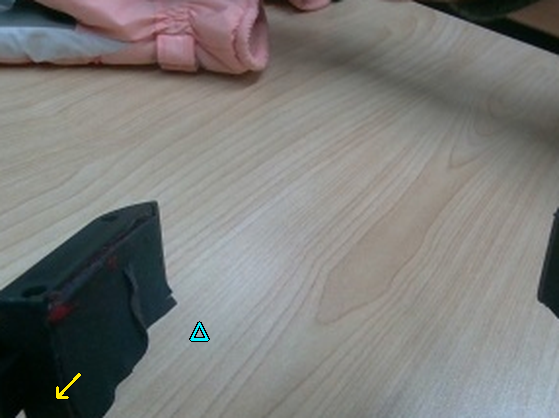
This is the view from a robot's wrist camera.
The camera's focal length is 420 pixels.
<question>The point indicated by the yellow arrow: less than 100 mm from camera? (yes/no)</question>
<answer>yes</answer>
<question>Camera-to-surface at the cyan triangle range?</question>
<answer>148 mm</answer>
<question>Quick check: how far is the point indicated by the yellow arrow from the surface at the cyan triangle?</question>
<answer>84 mm</answer>
